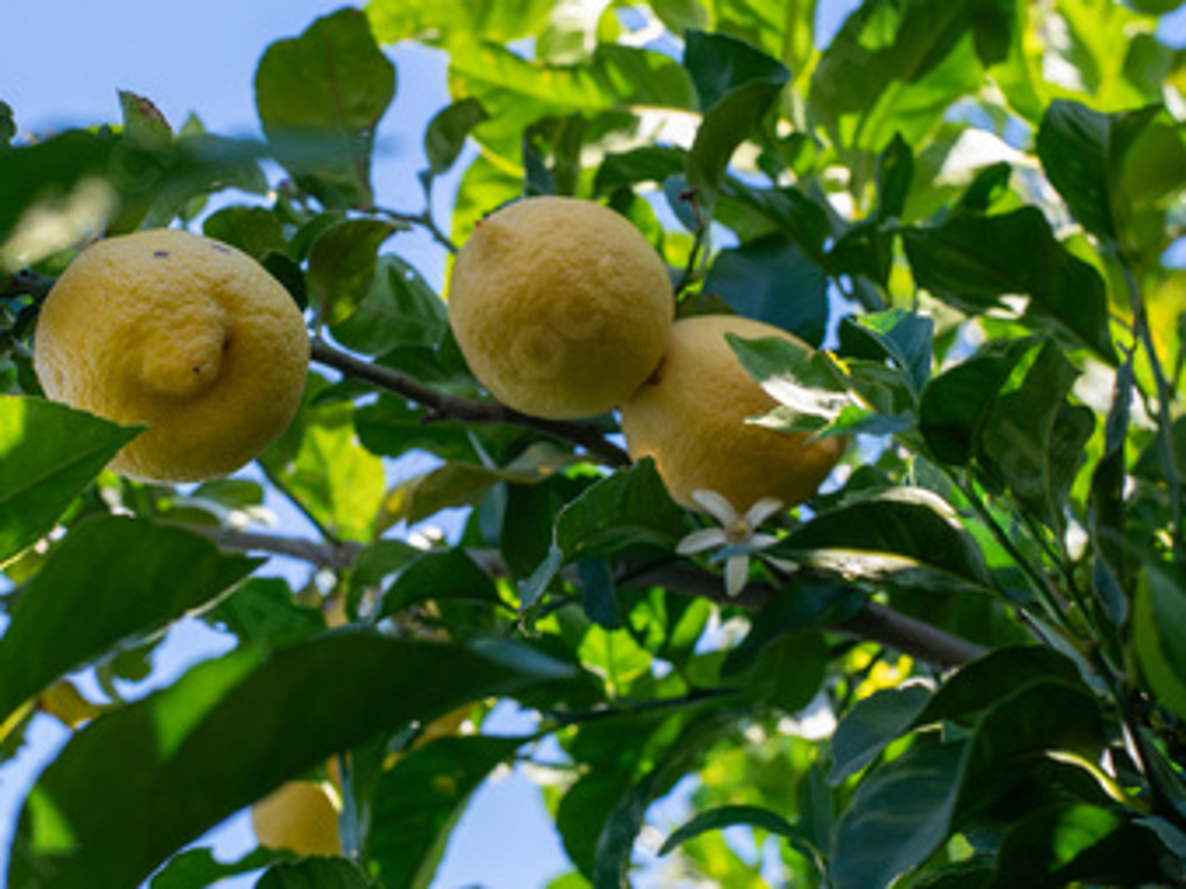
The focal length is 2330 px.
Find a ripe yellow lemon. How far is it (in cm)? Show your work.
Position in the image: (176, 351)
Edge pixels: (54, 285), (292, 414)
Apparent size = sqrt((292 - 54)^2 + (414 - 285)^2) = 271 px
True size: about 7.3 cm
Distance from the camera = focal length * true size / apparent size = 2330 * 7.3 / 271 = 62.8 cm
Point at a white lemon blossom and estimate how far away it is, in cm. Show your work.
Position in the image: (732, 533)
Edge pixels: (725, 589), (736, 509)
Apparent size = sqrt((736 - 725)^2 + (589 - 509)^2) = 81 px
True size: about 2.3 cm
Distance from the camera = focal length * true size / apparent size = 2330 * 2.3 / 81 = 66.2 cm
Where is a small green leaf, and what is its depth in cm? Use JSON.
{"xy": [211, 771], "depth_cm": 40.5}
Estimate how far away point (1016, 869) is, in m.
0.52
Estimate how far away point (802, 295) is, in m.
0.79
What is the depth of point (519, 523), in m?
0.75
